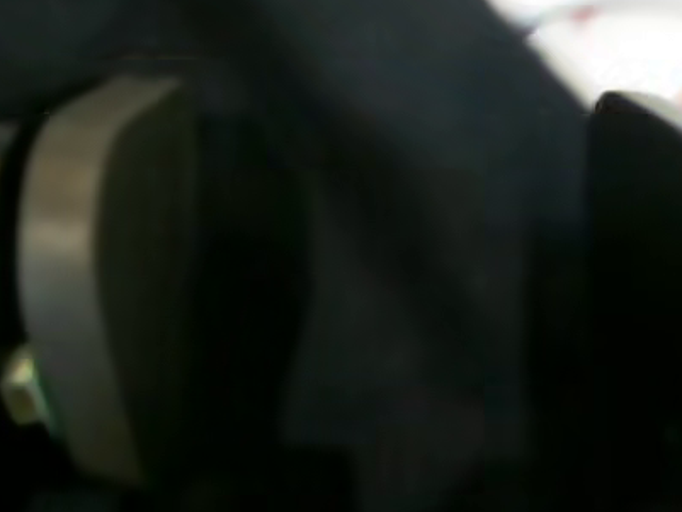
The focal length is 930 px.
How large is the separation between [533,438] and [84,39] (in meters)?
0.077

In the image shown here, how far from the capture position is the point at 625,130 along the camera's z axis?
0.327 ft

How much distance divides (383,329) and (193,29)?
45 mm

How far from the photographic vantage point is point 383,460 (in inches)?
4.59

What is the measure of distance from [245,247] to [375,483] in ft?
0.111

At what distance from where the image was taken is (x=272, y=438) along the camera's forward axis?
119 millimetres

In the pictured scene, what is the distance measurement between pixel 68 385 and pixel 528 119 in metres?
0.063

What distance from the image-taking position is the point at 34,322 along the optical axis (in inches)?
3.24

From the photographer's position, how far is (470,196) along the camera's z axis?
4.51 inches

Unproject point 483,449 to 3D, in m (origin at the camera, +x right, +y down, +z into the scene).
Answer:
(0.018, 0.024, 0.115)

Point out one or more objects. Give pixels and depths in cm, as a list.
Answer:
- t-shirt [393,133]: 11.5 cm

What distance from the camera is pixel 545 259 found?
115mm

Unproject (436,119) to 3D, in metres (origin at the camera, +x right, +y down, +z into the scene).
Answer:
(0.012, -0.017, 0.115)

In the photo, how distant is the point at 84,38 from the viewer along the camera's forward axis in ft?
0.401

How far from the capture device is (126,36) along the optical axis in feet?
0.398
